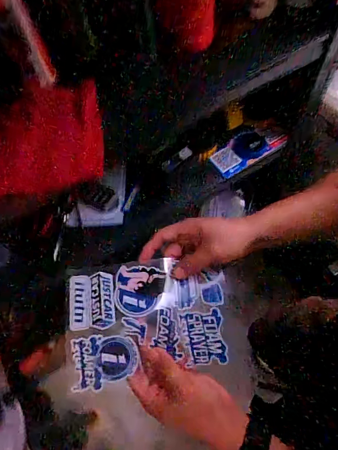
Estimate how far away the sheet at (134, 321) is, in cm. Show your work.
Opposite edges: (67, 326), (221, 325)
Physical span ≈ 19.1 cm
Apparent span = √((221 − 67)² + (326 − 325)²) = 154 px
Focal length ≈ 320 px
Distance = focal length × physical span / apparent span = 320 × 19.1 / 154 = 39.7 cm
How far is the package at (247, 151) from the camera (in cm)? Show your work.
Opposite edges: (218, 172), (284, 134)
Physical span ≈ 19.2 cm
Apparent span = √((284 − 218)² + (172 − 134)²) = 76 px
Distance = focal length × physical span / apparent span = 320 × 19.2 / 76 = 80.8 cm
